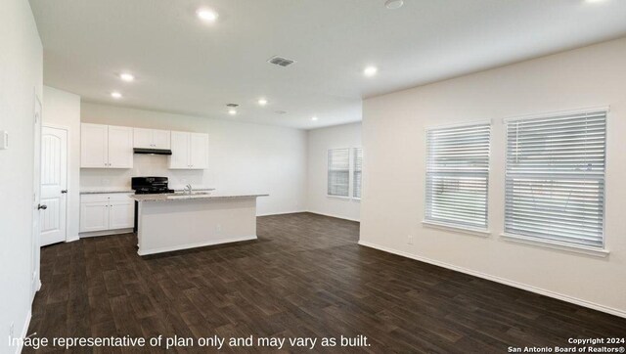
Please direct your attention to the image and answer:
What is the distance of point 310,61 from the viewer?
3.79 meters

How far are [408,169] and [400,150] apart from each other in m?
0.35

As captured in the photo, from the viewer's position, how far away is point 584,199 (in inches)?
127

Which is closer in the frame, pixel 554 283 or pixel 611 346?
pixel 611 346

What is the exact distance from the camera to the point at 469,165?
4211mm

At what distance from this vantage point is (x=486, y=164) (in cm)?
402

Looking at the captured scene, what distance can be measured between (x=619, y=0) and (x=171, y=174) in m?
7.71

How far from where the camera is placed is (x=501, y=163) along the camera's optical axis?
12.6ft

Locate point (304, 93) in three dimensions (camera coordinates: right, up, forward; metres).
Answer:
(-0.14, 1.45, 5.32)

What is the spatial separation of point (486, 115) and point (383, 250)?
103 inches

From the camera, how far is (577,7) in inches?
98.2

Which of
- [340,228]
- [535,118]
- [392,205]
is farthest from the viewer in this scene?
[340,228]

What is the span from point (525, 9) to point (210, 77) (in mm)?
3819

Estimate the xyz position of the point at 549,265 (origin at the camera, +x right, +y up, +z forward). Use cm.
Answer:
(267, -100, 346)

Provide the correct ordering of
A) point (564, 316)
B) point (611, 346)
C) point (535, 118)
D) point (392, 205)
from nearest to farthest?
point (611, 346) → point (564, 316) → point (535, 118) → point (392, 205)

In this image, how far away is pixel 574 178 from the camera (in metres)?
3.29

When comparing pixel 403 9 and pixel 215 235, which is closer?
pixel 403 9

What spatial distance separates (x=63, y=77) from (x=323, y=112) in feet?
15.3

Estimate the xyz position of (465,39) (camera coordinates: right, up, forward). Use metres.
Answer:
(1.55, 1.40, 3.12)

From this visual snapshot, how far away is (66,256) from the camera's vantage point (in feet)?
15.4

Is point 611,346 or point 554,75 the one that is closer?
point 611,346

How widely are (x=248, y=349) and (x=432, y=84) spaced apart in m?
4.18

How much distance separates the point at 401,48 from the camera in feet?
11.1
